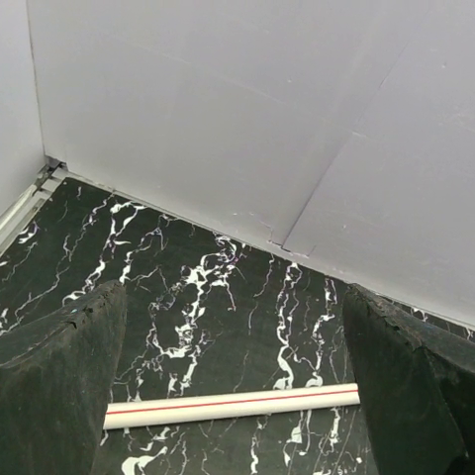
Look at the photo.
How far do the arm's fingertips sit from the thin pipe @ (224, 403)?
36.3 cm
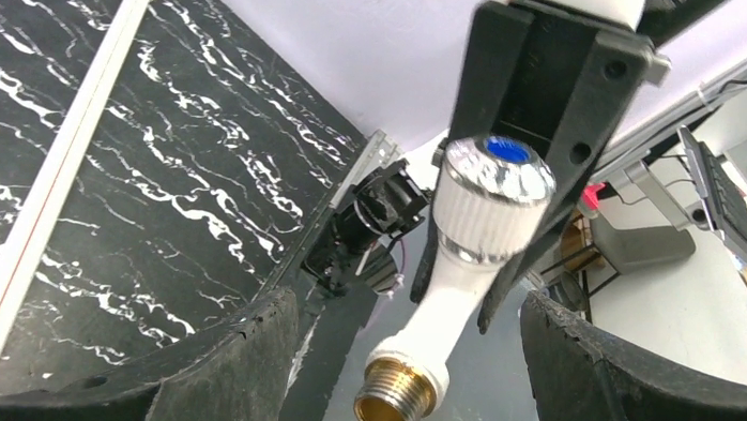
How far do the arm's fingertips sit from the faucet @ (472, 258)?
2.7 cm
